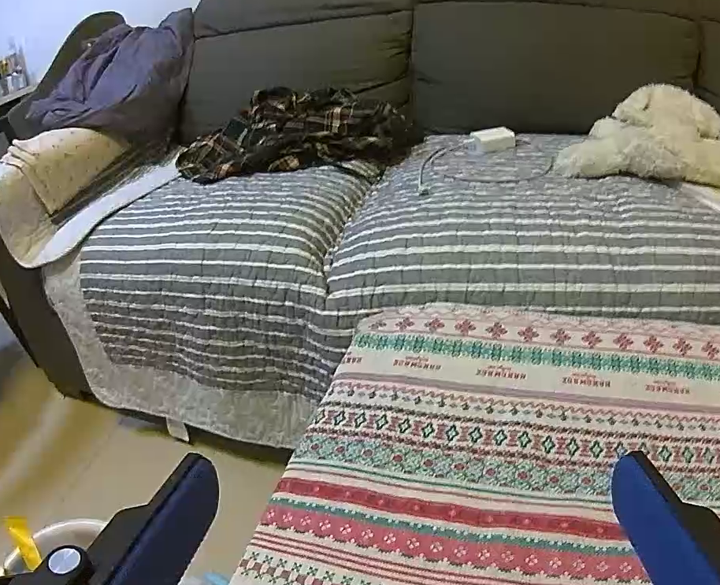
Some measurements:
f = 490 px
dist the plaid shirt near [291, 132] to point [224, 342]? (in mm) The 3D distance between the plaid shirt near [291, 132] and point [224, 342] comes to 386 mm.
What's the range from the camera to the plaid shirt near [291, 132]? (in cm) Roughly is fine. The distance between the lens and the plaid shirt near [291, 132] is 79 cm.
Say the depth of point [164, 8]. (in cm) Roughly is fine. The distance between the lens and point [164, 8] is 118 cm.
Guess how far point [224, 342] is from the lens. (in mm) Point [224, 342] lies at roughly 597 mm from the camera.
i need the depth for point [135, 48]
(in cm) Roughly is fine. From where the picture was taken, point [135, 48] is about 96 cm away.
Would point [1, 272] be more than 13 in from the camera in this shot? Yep
